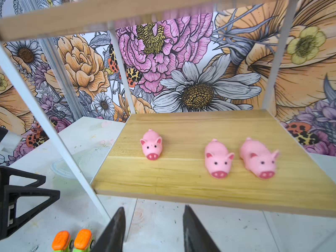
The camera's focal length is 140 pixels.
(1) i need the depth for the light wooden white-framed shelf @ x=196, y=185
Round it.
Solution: 18 centimeters
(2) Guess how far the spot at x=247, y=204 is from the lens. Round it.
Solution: 16 centimeters
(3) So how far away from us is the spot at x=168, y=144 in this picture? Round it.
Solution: 24 centimeters
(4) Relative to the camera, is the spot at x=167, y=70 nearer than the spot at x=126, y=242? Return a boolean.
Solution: false
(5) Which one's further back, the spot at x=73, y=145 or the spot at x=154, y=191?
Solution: the spot at x=73, y=145
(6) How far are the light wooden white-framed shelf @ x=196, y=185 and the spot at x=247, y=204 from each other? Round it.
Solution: 5 centimeters
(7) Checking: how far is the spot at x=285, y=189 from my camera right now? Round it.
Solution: 17 centimeters
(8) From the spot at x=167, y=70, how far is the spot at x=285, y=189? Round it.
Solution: 41 centimeters
